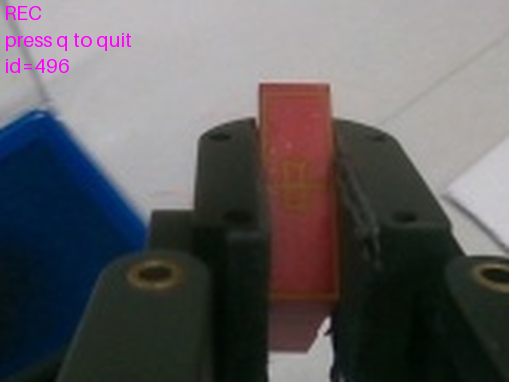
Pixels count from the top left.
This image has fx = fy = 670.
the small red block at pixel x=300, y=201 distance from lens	4.2 inches
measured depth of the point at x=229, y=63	10.2 inches
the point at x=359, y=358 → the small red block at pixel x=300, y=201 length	1.1 inches
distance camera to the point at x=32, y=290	7.3 inches
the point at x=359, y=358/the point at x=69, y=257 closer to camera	the point at x=359, y=358
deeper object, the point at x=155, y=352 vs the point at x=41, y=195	the point at x=41, y=195
